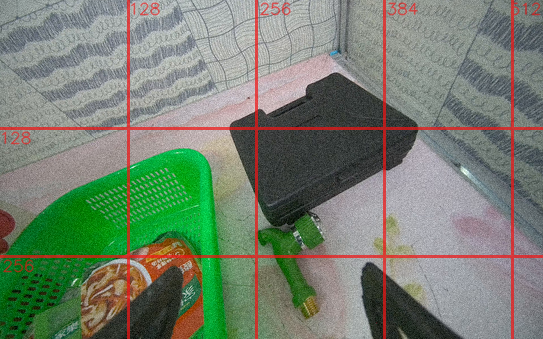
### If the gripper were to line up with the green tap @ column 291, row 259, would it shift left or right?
Easy: right.

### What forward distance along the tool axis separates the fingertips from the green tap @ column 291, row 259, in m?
0.095 metres along the approach axis.

